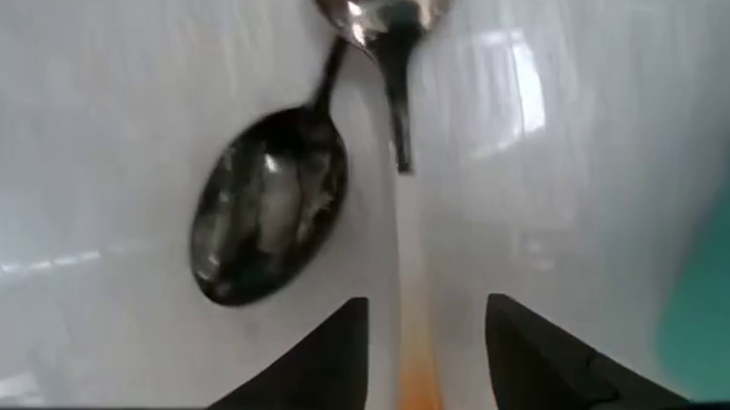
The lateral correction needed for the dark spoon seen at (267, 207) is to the left.
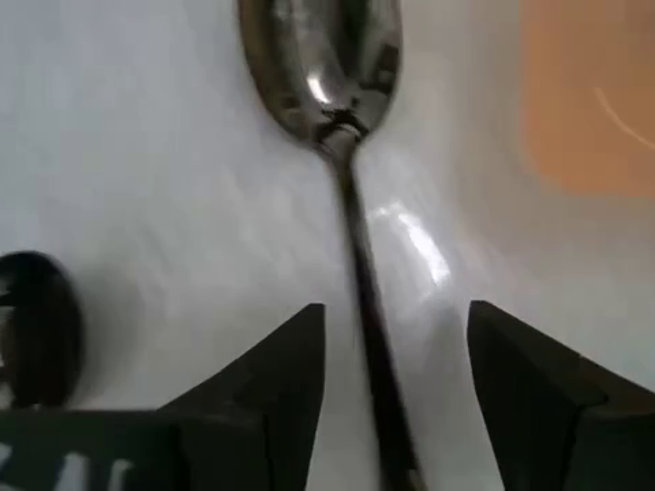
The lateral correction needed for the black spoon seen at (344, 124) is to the left.
